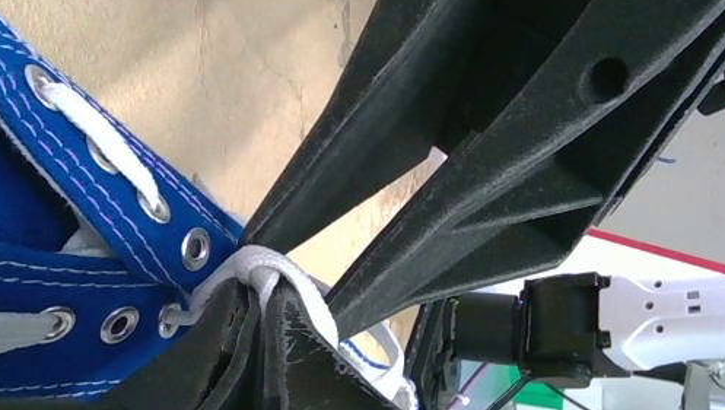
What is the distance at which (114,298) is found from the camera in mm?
128

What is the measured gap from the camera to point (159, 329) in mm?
141

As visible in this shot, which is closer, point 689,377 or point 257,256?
point 257,256

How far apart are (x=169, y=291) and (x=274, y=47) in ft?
0.573

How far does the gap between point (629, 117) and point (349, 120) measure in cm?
6.2

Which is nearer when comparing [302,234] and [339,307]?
[339,307]

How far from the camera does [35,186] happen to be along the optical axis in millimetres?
109

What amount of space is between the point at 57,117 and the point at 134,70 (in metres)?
0.094

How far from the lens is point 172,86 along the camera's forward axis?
0.705 ft

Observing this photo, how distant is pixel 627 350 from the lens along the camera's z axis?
19.37 inches

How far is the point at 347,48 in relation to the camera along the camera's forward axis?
1.226ft

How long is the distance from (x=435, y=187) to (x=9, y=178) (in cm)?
8.2

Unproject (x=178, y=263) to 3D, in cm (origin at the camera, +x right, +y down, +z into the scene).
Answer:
(-4.1, 1.3, 13.5)

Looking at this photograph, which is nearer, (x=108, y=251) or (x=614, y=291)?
(x=108, y=251)

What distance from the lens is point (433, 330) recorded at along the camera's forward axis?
549mm

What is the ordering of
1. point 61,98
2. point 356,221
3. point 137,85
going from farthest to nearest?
point 356,221 > point 137,85 > point 61,98

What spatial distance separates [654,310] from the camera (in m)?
0.483

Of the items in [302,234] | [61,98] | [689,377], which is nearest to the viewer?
[61,98]

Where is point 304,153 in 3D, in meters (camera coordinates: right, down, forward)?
(-0.014, -0.012, 0.143)

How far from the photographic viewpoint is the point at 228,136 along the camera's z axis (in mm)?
250

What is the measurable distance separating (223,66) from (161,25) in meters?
0.041

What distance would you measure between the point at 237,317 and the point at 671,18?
95 mm

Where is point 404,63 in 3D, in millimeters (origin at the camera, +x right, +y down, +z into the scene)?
(9, -32, 142)
